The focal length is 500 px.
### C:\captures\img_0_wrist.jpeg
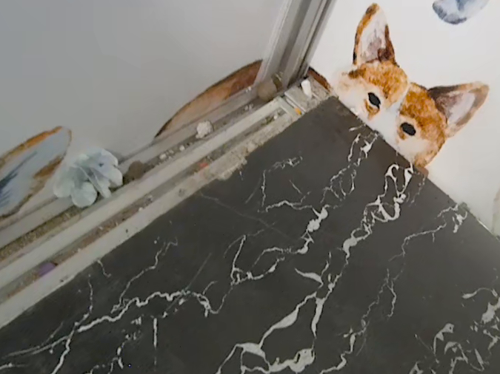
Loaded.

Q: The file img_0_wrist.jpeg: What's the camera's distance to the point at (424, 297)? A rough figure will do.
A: Approximately 15in
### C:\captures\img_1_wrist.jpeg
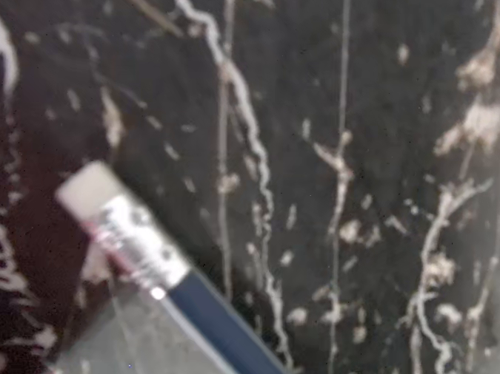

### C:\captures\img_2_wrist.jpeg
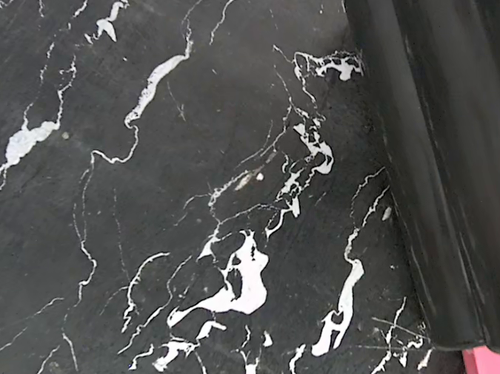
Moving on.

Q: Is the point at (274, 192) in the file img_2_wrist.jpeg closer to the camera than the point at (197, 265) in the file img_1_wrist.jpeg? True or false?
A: False
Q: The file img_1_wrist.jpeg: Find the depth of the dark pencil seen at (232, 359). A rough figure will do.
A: Approximately 3in
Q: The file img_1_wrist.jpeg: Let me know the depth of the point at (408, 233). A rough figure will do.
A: Approximately 3in
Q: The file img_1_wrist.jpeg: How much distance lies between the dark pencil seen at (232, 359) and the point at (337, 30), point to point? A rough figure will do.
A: Approximately 2in
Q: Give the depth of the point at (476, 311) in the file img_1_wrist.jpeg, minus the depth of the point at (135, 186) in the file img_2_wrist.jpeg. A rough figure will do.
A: -8in
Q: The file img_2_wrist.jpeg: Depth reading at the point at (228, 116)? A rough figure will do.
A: Approximately 11in
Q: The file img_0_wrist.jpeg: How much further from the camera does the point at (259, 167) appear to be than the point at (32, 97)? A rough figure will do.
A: Approximately 4in
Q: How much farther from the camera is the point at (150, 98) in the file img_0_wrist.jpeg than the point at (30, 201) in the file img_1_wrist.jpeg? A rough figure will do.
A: 14in
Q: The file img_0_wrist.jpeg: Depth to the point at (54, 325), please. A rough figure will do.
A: Approximately 12in
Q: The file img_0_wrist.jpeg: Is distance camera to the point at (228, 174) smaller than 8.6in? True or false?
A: False
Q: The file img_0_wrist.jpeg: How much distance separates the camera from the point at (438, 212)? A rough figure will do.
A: Approximately 18in
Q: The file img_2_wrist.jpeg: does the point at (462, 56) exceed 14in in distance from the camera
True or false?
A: False
